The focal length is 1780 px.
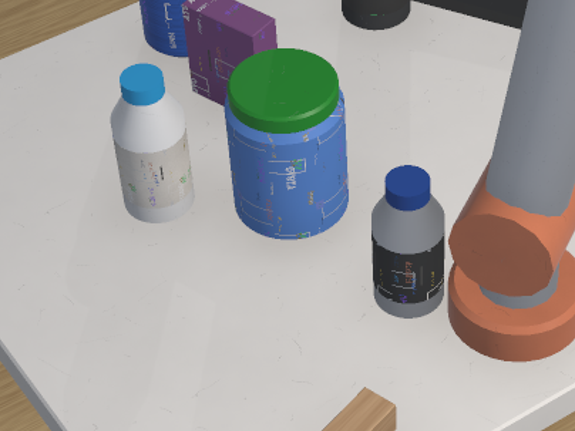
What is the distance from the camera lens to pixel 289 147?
1.205 metres

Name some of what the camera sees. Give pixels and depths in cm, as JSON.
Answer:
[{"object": "jar", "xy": [286, 144], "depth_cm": 120.3}]

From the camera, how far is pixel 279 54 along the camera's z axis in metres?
1.239

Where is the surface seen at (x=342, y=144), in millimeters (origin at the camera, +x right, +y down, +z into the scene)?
(38, -49, 1239)

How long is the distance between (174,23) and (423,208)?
328 mm

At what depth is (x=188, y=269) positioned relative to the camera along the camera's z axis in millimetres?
1260

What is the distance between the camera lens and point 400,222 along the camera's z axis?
3.808 ft

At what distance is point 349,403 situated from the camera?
44.58 inches

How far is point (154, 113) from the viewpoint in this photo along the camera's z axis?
123.5 centimetres

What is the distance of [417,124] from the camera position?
135.6 cm

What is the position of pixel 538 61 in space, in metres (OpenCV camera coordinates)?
(0.144, -0.088, 1.018)

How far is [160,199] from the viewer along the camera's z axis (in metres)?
1.279
